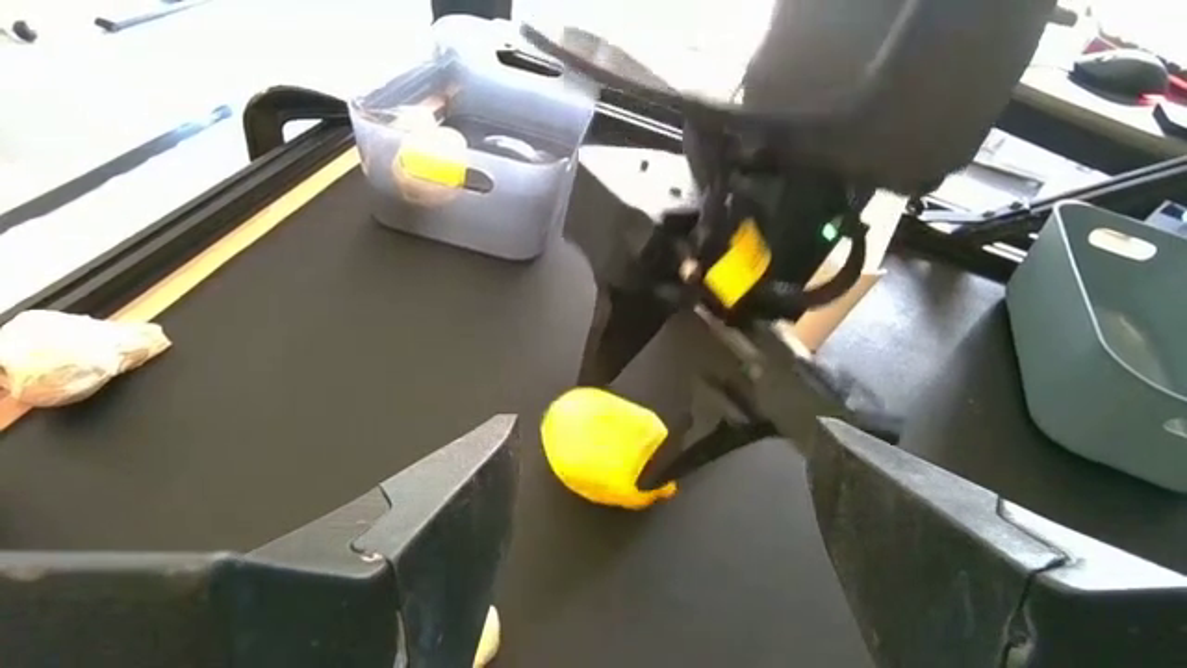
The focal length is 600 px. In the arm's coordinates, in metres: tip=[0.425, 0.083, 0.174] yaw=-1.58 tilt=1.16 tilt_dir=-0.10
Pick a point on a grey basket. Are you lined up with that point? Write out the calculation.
Grey basket: pixel (1106, 373)
Spot straight below the gripper: below the image
Gap right in the image ≈ 0.306 m
Gap up in the image ≈ 0.163 m
Image right, in the arm's axes = (cos(yaw), sin(yaw)) = (cos(-1.58), sin(-1.58)) = (-0.009, -1.000)
Image up, in the arm's axes = (-sin(yaw), cos(yaw)) = (1.000, -0.009)
Move = gap right × image right + gap up × image up = 0.306 × (-0.009, -1.000) + 0.163 × (1.000, -0.009) = (0.160, -0.307) m
New position = tip + move = (0.425, 0.083) + (0.160, -0.307) = (0.585, -0.224) m
Distance to move = √(0.160² + (-0.307)²) = 0.346 m
Lined up (within 0.02 m)? 0.346 ≥ 0.02, so no
